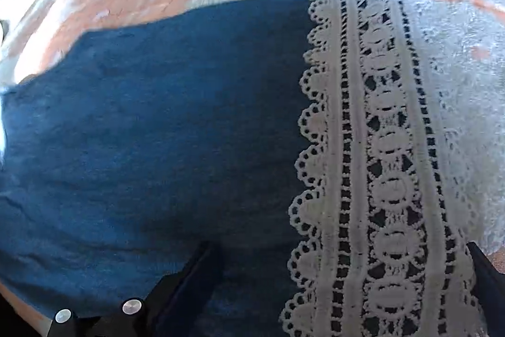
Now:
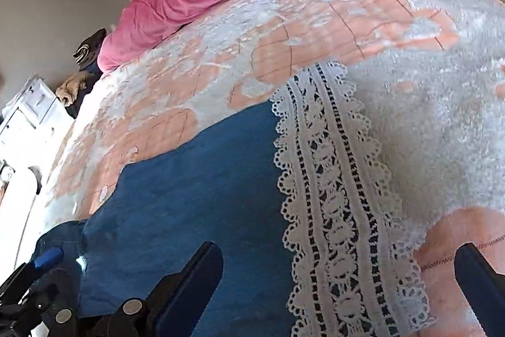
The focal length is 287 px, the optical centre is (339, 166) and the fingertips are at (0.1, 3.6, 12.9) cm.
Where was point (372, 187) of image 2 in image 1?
[449, 183]
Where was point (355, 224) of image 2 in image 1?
[425, 236]
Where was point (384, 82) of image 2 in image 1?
[459, 37]
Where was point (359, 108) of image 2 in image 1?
[443, 59]
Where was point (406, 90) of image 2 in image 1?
[483, 60]
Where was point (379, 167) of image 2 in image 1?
[460, 156]
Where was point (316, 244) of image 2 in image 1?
[349, 241]
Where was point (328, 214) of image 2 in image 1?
[380, 201]
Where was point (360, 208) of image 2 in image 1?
[436, 212]
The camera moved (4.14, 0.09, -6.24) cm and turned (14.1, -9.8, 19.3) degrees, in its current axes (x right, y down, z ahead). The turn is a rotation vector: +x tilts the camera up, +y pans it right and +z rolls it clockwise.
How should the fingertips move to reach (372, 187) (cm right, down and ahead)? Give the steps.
Same point in image 1: (449, 183)
Lens distortion: small
With the camera's turn undone = (449, 183) rotated by (-14.1, 9.8, -19.3) degrees = (526, 208)
Disparity in x = 526 - 372 = 154 px
Pixels from centre = 526 - 339 = 187 px
Depth = (focal length · move right - pixels from centre · move ahead) / disparity = (287 · 4.14 - 187 · (-6.24)) / 154 = (1188.18 - (-1166.88)) / 154 = 2355.06 / 154 = 15.3 cm
Right of the camera = (x - centre x) · depth / focal length = (372 - 339) · 15.3 / 287 = 1.8 cm
Down from the camera = (y - centre y) · depth / focal length = (187 - 166) · 15.3 / 287 = 1.1 cm
Offset = (right, down, depth) - fingertips = (1.8, 1.1, 15.3) - (0.1, 3.6, 12.9) = (1.7, -2.5, 2.4) cm
If I closed now, would that point be between the fingertips? no
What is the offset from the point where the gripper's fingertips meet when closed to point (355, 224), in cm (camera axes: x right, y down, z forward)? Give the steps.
Same point in image 1: (425, 236)
Lens distortion: small
With the camera's turn undone = (425, 236) rotated by (-14.1, 9.8, -19.3) degrees = (527, 277)
Disparity in x = 527 - 355 = 172 px
Pixels from centre = 527 - 339 = 188 px
Depth = (focal length · move right - pixels from centre · move ahead) / disparity = (287 · 4.14 - 188 · (-6.24)) / 172 = (1188.18 - (-1173.12)) / 172 = 2361.3 / 172 = 13.7 cm
Right of the camera = (x - centre x) · depth / focal length = (355 - 339) · 13.7 / 287 = 0.8 cm
Down from the camera = (y - centre y) · depth / focal length = (224 - 166) · 13.7 / 287 = 2.8 cm
Offset = (right, down, depth) - fingertips = (0.8, 2.8, 13.7) - (0.1, 3.6, 12.9) = (0.7, -0.8, 0.8) cm
If I closed now, would that point be between the fingertips? maybe
